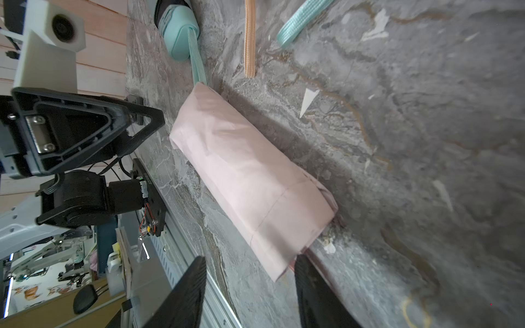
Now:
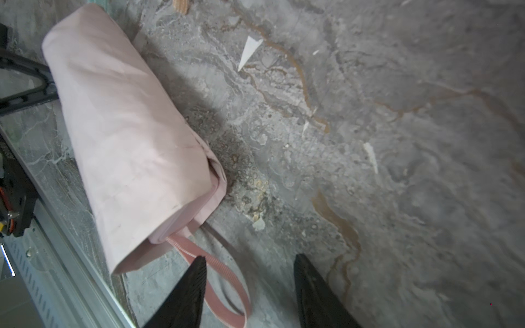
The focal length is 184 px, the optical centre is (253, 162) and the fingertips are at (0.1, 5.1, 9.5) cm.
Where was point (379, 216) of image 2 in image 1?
[459, 254]
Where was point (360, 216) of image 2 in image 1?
[436, 253]
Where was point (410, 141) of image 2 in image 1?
[492, 179]
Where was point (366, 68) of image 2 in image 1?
[428, 108]
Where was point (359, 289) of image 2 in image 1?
[442, 325]
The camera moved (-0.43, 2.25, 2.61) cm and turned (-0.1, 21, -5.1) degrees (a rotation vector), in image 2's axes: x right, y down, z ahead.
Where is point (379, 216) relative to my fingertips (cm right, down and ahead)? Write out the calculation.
Match in image 1: (459, 254)
Lens distortion: small
Without the rotation = (459, 254) rotated by (0.1, -21, 5.1) degrees = (342, 242)
Shift in x = 342 − 379 = -37 px
Pixels from centre = 342 − 253 = 89 px
Depth = (focal length × move right − pixels from centre × move ahead) ÷ shift = (184 × (-0.43) − 89 × 2.61) ÷ (-37) = (-79.12 − 232.29) ÷ (-37) = -311.41 ÷ (-37) = 8.4 cm
Right of the camera ≈ 5.8 cm
Down from the camera ≈ 2.3 cm
Offset = (right, down, depth) − fingertips = (5.8, 2.3, 8.4) − (0.1, 5.1, 9.5) = (5.7, -2.8, -1.1) cm
Between the fingers? no
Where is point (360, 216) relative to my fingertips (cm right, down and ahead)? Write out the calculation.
Match in image 1: (436, 253)
Lens distortion: small
Without the rotation = (436, 253) rotated by (0.1, -21, 5.1) degrees = (328, 242)
Shift in x = 328 − 360 = -32 px
Pixels from centre = 328 − 253 = 75 px
Depth = (focal length × move right − pixels from centre × move ahead) ÷ shift = (184 × (-0.43) − 75 × 2.61) ÷ (-32) = (-79.12 − 195.75) ÷ (-32) = -274.87 ÷ (-32) = 8.6 cm
Right of the camera = (x − centre x) × depth ÷ focal length = (360 − 253) × 8.6 ÷ 184 = 5.0 cm
Down from the camera = (y − centre y) × depth ÷ focal length = (216 − 162) × 8.6 ÷ 184 = 2.5 cm
Offset = (right, down, depth) − fingertips = (5.0, 2.5, 8.6) − (0.1, 5.1, 9.5) = (4.9, -2.6, -0.9) cm
Between the fingers? no
